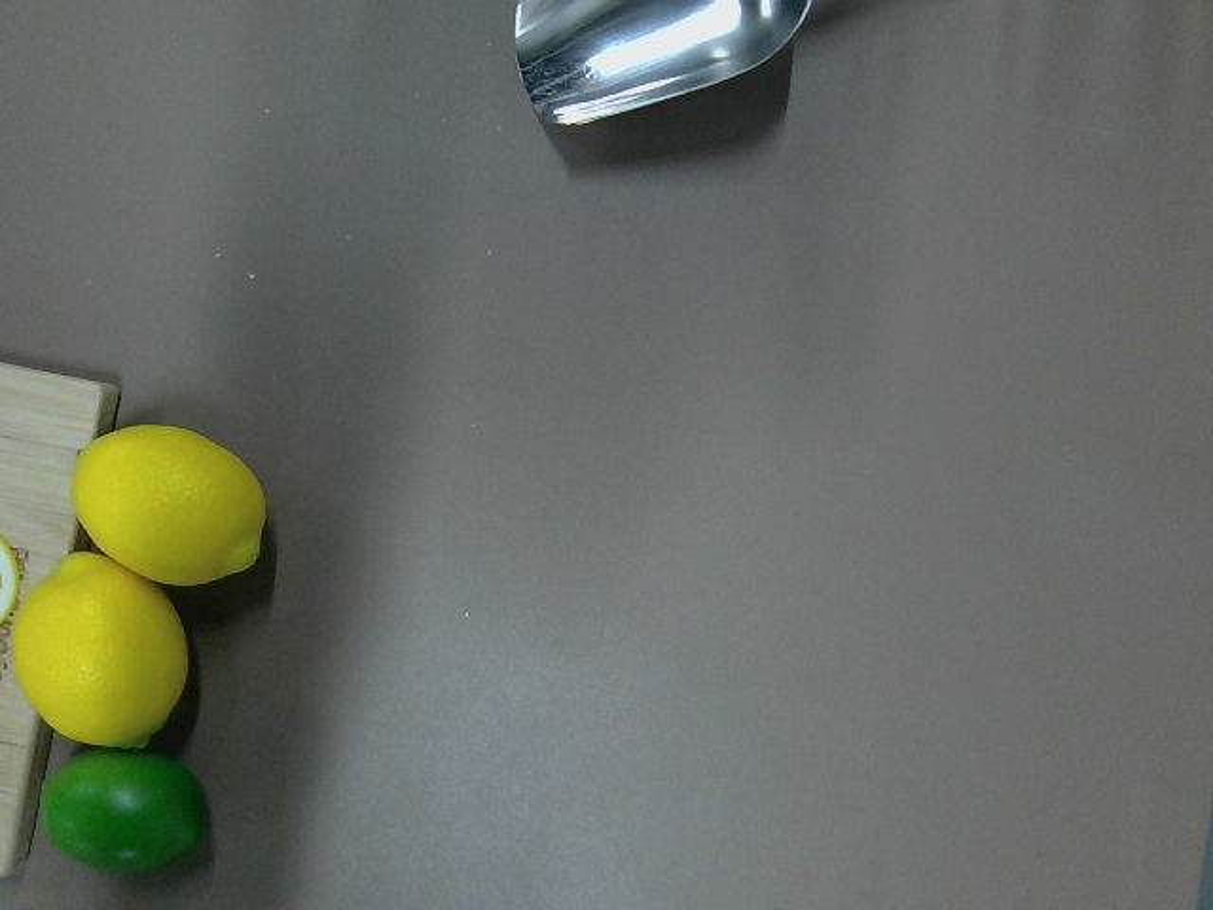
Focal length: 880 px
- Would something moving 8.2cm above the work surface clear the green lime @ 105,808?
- Yep
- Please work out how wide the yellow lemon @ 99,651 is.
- 7.6cm
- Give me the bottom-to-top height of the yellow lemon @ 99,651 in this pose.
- 5.9cm
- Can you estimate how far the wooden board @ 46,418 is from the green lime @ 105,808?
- 18.2cm
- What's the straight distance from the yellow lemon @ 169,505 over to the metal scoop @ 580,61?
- 28.0cm
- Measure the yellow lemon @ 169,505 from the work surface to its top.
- 5.8cm
